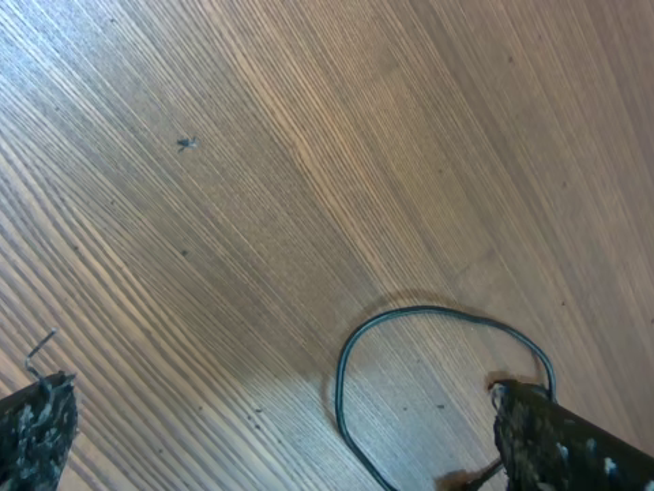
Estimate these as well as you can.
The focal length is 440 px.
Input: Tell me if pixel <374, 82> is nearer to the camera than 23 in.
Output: Yep
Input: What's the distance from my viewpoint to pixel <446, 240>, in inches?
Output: 14 in
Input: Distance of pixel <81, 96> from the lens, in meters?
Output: 0.23 m
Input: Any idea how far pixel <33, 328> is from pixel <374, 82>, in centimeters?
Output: 26 cm
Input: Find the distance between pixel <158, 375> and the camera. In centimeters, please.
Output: 27 cm
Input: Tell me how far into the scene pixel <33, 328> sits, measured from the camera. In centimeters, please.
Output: 23 cm
